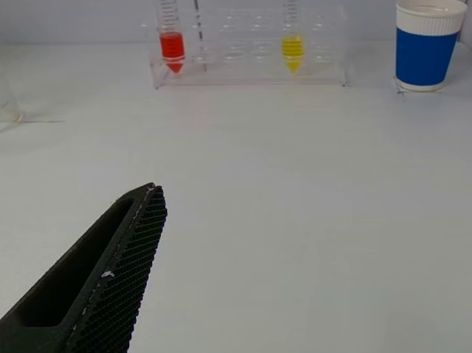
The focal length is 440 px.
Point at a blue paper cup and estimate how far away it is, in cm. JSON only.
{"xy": [429, 16], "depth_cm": 45.5}
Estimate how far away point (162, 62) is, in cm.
53.2
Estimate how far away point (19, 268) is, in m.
0.295
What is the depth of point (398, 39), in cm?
49.7
